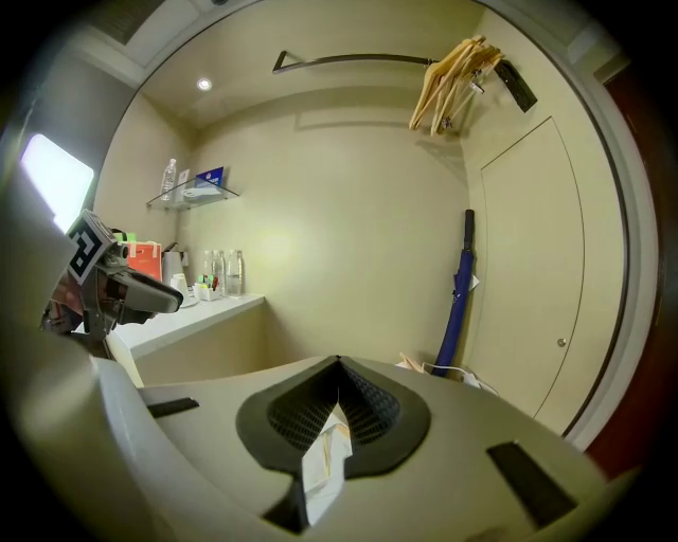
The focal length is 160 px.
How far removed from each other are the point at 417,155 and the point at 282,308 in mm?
911

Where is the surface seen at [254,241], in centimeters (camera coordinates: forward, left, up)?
(68.8, 39.8, 15.1)

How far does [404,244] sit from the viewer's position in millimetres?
605

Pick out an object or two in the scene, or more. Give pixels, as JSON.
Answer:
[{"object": "rail", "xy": [349, 56]}]

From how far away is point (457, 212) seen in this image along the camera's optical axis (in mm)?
564

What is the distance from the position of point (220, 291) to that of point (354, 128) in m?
0.95

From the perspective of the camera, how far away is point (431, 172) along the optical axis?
1.850 ft

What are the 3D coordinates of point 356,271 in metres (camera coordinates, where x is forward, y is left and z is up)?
(0.638, -0.064, 0.011)

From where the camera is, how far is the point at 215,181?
2.094ft

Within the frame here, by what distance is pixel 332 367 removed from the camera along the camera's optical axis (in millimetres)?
95

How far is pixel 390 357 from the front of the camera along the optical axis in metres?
0.65

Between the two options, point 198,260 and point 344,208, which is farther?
point 198,260

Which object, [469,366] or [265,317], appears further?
[265,317]

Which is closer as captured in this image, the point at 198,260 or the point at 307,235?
the point at 307,235

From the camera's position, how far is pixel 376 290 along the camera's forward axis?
63.3 cm

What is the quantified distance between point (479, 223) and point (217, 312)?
101.0cm

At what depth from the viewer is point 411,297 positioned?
24.25 inches

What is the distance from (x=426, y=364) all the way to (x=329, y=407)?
681 millimetres
